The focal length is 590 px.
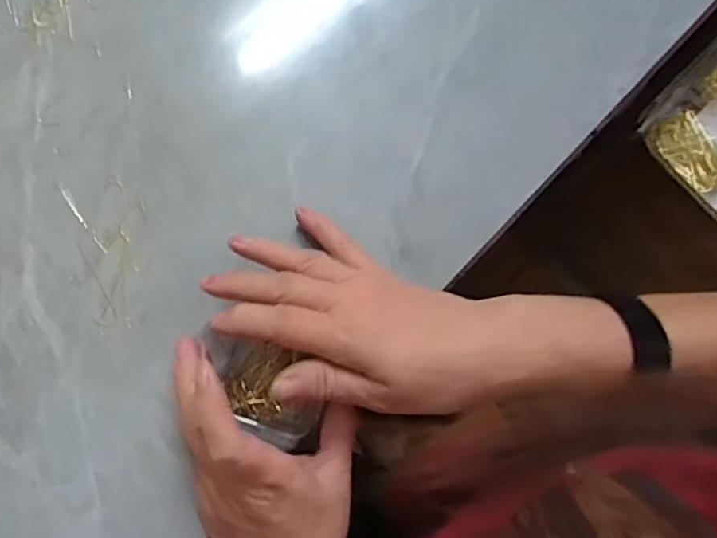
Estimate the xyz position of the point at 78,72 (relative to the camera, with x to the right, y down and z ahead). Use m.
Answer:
(-0.190, -0.133, 0.379)

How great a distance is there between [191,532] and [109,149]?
24.3 cm

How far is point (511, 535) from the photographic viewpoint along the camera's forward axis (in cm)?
30.8

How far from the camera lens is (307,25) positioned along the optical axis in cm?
39.7

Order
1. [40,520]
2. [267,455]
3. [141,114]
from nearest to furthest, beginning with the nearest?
[267,455] < [40,520] < [141,114]

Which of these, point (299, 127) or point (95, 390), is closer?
point (95, 390)

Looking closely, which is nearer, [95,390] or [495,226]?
[95,390]

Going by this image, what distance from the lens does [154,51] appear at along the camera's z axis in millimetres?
386

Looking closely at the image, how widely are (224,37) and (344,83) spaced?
0.089 meters

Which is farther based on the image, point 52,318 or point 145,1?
point 145,1

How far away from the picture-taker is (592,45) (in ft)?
1.379

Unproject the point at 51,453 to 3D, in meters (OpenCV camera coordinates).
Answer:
(-0.184, 0.109, 0.342)

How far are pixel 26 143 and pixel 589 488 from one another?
38.2 centimetres

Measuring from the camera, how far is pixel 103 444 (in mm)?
346

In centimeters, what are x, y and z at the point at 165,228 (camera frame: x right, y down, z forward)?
(-12.5, -2.6, 36.8)

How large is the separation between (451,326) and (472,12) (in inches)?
9.04

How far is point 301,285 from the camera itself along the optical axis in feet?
1.046

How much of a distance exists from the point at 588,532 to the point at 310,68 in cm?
30.6

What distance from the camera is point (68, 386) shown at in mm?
348

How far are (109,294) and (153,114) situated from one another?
0.122m

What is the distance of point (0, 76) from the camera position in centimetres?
37.3

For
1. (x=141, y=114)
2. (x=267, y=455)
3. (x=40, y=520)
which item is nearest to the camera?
(x=267, y=455)

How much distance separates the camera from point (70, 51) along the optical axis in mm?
381
